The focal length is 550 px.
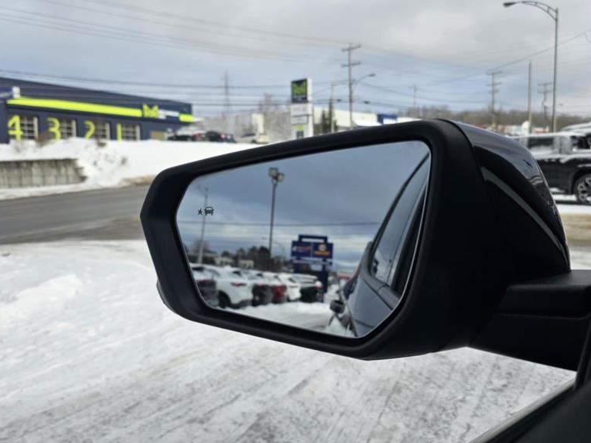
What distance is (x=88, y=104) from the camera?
196 ft

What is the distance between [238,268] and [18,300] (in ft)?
16.6

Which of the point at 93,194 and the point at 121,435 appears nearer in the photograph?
the point at 121,435

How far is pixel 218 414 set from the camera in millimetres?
3368

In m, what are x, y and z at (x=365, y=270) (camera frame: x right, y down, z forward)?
(0.21, 0.14, 1.62)

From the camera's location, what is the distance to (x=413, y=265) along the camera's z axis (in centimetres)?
108

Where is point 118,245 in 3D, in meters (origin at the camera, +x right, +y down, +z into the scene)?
(-3.66, 0.50, 11.49)

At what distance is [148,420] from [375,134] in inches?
103

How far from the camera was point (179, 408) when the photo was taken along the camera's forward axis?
348 cm

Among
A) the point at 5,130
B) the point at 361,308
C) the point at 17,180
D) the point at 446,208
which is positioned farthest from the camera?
the point at 5,130

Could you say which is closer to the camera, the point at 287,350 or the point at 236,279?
the point at 236,279

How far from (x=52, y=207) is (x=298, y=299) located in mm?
23592

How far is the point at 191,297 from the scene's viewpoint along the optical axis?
1.78 m

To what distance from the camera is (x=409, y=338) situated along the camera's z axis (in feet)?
3.49

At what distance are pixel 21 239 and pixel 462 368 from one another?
12.5 metres

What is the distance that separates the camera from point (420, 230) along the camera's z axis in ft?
3.50

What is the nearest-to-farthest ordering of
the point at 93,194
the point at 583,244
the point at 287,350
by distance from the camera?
1. the point at 287,350
2. the point at 583,244
3. the point at 93,194

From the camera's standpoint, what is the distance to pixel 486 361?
419 centimetres

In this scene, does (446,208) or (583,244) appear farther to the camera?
(583,244)

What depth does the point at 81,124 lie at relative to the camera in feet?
196

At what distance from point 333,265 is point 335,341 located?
31 cm

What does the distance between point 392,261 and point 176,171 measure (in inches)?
31.3

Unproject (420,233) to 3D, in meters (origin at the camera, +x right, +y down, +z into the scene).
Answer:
(0.24, 0.02, 1.06)
